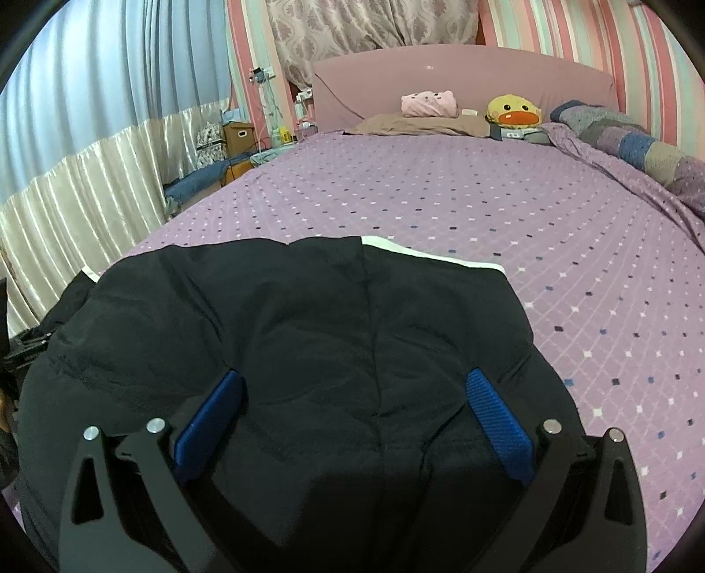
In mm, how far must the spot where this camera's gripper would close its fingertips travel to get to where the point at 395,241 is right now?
230

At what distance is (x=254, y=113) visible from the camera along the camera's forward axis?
1.741m

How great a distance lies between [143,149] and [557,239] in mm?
1786

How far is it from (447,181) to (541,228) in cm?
23.7

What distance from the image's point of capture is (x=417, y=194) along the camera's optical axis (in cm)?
44.8

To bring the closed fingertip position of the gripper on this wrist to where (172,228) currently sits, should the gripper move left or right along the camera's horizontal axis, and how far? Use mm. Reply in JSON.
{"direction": "left", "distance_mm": 455}

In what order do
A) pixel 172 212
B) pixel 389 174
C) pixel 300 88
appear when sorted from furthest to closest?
1. pixel 300 88
2. pixel 172 212
3. pixel 389 174

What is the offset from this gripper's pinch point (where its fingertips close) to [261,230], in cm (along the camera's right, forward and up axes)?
(-15.2, 29.7, 13.4)

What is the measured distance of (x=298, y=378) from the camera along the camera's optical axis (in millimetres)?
119

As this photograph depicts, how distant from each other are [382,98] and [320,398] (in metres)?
1.665

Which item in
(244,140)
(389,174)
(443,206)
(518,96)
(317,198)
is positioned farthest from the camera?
(244,140)

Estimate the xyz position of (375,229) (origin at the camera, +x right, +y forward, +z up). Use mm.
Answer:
(32, 362, 81)

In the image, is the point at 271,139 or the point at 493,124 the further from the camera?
the point at 271,139

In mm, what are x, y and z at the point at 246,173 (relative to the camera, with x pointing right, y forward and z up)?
(-386, 877, 421)

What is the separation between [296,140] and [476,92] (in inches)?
49.94

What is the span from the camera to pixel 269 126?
1785mm

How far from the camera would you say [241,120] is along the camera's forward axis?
5.686 feet

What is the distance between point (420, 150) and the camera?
2.495 feet

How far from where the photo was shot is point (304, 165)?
2.514 feet

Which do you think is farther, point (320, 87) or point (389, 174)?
point (320, 87)

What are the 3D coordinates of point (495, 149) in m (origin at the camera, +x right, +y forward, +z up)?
(0.479, 0.729, 0.468)

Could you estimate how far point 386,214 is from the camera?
0.395 m

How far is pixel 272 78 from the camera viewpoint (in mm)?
1497

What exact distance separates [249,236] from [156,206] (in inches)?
51.85

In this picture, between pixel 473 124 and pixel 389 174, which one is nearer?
pixel 389 174

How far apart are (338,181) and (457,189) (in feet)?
0.859
